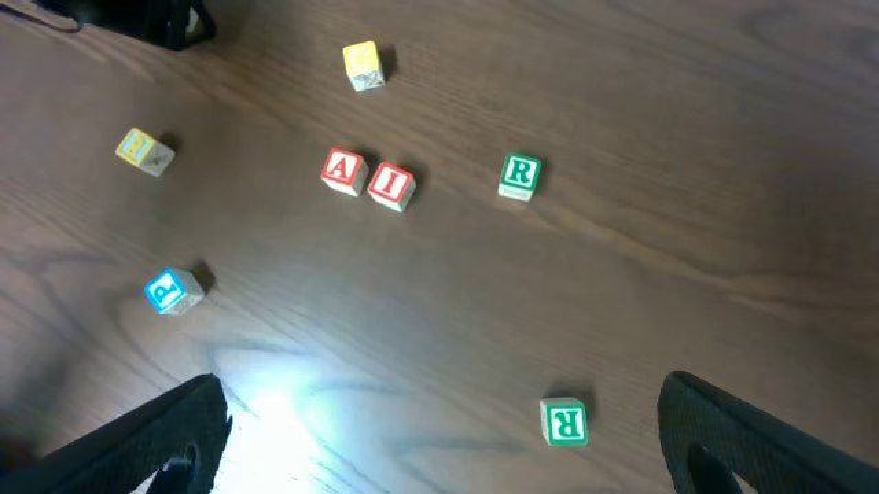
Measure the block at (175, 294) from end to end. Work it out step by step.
Real size ≈ 3.8 cm
Endpoints: (160, 274), (186, 309)
Size in the image = √((186 − 160)² + (309 − 274)²) = 44 px
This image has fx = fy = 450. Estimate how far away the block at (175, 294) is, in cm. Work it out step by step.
Depth = focal length × real size / size in the image = 450 × 3.8 / 44 = 38.9 cm
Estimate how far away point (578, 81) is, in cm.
42.2
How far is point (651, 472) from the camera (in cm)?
35.4
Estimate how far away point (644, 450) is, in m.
0.357
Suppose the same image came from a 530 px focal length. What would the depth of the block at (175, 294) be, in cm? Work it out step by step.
Depth = focal length × real size / size in the image = 530 × 3.8 / 44 = 45.8 cm
